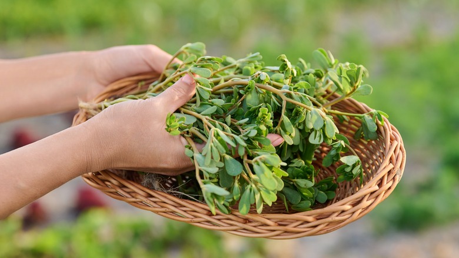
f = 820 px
[request] Give the depth of the point at 169,158 relative to the camera.
1: 30.6 in 2: 67.2 in 3: 147.6 in
[reply] 1: 30.6 in
[request] In this photo, does the wicker basket @ 275,215 lie less than 17 in from the point the shot was taken from?
1: Yes 2: No
[reply] 2: No
[request] Please determine how far apart the wicker basket @ 275,215 and the point at 282,131 are.
1: 3.2 in 2: 1.6 in 3: 0.8 in 4: 6.6 in
[reply] 1: 3.2 in
[request] Tell me the distance between the point at 169,158 and the point at 219,151.
1: 2.4 in 2: 1.5 in
[reply] 1: 2.4 in
[request] please estimate depth for the point at 219,151
1: 259.0 in 2: 125.1 in 3: 29.2 in 4: 60.4 in
[reply] 3: 29.2 in
[request] What's the camera depth reading for the point at 282,131?
1: 9.0 in 2: 30.7 in 3: 16.6 in 4: 56.8 in
[reply] 2: 30.7 in
